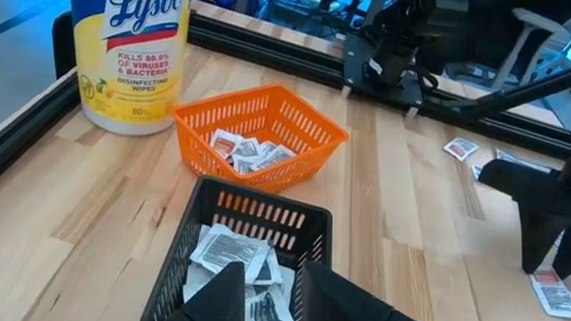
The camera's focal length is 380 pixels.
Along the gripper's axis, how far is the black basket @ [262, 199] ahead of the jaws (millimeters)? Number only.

206

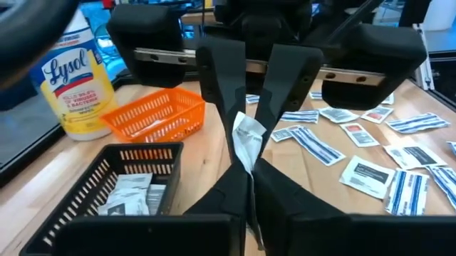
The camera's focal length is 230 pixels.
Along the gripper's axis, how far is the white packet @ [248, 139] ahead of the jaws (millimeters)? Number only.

7

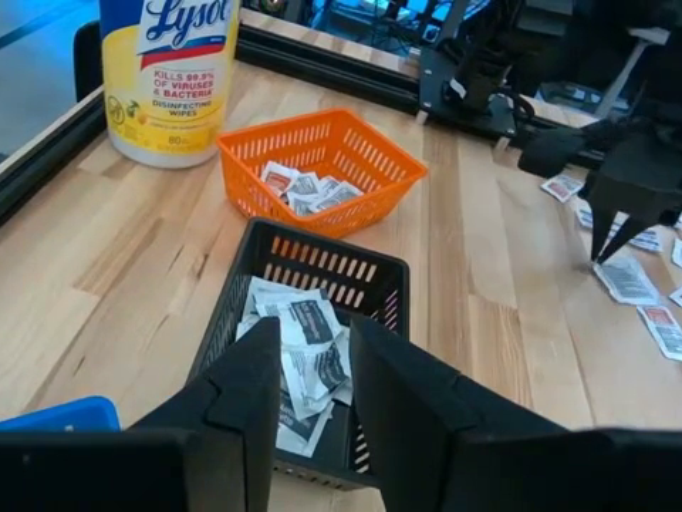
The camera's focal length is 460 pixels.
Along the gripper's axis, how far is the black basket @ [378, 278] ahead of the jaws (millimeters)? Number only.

204

